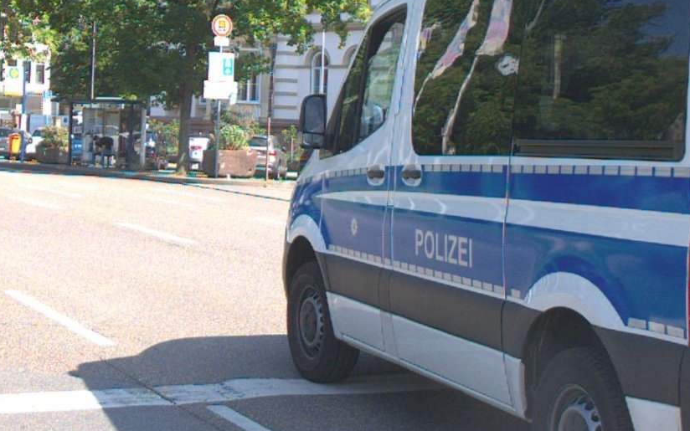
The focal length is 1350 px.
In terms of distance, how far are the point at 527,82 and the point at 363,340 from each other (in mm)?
2327

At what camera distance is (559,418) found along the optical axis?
5.59m

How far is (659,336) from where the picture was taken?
4.76 m

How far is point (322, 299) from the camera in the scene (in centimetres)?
829

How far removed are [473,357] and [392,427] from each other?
3.33 ft

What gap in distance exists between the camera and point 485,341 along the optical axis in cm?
600

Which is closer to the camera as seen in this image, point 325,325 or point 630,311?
point 630,311

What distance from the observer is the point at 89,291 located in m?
12.1

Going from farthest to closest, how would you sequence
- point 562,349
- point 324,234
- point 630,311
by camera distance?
point 324,234 → point 562,349 → point 630,311

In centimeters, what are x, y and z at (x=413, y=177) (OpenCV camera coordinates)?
(34, -19, 682)

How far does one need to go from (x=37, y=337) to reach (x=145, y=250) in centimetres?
666

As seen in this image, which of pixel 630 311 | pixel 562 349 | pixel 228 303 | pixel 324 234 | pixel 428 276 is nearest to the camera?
pixel 630 311

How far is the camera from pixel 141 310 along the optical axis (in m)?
11.1

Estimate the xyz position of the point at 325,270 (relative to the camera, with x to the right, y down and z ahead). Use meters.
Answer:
(-0.12, 0.31, 8.18)

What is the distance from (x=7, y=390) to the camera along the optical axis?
7792mm

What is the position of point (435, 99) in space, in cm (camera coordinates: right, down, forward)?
(43, -54, 664)

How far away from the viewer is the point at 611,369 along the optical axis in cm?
511

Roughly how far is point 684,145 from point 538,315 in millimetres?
1189

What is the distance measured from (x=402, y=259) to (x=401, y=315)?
0.27m

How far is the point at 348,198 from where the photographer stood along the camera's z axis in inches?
306

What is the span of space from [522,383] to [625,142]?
127 cm

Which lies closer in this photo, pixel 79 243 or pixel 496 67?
pixel 496 67

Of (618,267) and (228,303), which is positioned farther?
(228,303)
